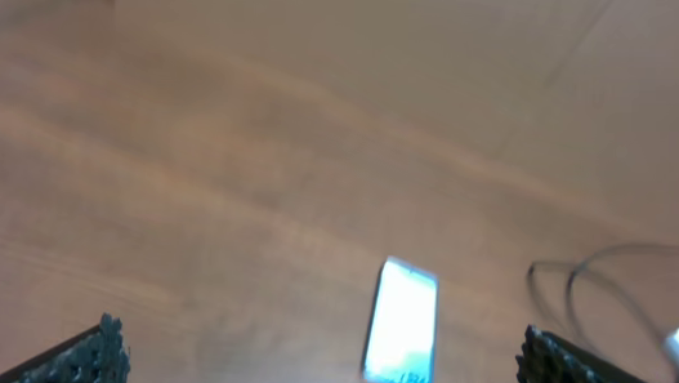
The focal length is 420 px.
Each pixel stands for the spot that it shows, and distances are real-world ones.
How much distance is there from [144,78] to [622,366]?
2.661 feet

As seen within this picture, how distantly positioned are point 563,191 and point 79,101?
88.0 centimetres

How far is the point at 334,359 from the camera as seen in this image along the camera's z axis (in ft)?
1.397

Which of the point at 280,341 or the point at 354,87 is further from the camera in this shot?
the point at 354,87

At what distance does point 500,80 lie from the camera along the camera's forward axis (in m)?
0.779

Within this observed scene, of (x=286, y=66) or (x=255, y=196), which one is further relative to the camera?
(x=286, y=66)

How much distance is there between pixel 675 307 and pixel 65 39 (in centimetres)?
109.7

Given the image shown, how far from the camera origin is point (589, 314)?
2.019 feet

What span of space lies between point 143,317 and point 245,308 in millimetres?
98

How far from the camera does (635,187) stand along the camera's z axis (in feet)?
2.818

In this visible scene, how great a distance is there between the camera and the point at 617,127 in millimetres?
794

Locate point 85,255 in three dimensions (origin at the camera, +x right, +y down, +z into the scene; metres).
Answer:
(-0.257, 0.065, 0.412)

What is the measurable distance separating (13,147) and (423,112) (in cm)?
66.5

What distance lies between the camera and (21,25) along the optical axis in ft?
2.135

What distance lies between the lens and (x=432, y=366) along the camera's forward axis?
452 mm

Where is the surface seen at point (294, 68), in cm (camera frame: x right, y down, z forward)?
(-9.0, -24.0, 82.6)

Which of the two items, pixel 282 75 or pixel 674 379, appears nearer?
pixel 674 379

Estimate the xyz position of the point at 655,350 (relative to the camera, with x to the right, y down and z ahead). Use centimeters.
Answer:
(45.6, 22.9, 60.9)

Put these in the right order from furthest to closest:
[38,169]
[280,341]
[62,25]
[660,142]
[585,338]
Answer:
[660,142] > [62,25] > [585,338] > [38,169] > [280,341]

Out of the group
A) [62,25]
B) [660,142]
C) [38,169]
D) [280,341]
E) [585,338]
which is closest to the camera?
[280,341]

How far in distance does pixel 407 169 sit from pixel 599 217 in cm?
42.0

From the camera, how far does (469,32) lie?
740mm

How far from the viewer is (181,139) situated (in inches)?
23.03
